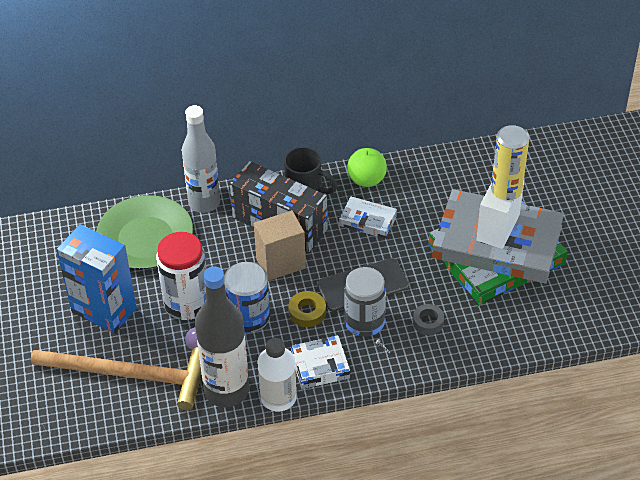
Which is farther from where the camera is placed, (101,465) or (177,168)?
(101,465)

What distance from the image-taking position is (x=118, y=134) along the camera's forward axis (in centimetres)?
287.6

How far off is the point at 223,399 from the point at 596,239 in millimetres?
748

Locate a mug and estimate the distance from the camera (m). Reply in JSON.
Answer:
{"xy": [307, 169], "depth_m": 2.693}

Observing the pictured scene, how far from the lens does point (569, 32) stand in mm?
2934

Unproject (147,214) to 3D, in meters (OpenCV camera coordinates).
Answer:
(-0.317, -0.047, 2.646)

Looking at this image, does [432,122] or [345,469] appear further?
[345,469]

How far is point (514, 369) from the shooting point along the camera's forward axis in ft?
7.936

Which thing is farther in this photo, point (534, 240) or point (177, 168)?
point (177, 168)

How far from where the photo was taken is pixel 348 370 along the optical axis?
2388mm

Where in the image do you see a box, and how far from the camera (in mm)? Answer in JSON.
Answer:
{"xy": [97, 278], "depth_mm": 2371}

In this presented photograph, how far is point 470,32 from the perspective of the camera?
287.5cm

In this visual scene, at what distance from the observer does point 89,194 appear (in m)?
2.986

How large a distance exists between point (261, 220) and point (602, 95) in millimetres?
965

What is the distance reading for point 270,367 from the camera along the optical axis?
7.508 feet

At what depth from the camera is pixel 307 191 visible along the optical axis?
2.555m

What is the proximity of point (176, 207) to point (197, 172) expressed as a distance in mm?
101

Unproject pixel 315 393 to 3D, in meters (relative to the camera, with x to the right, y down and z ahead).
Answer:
(-0.007, 0.255, 2.389)

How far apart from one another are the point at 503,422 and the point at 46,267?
1.259m
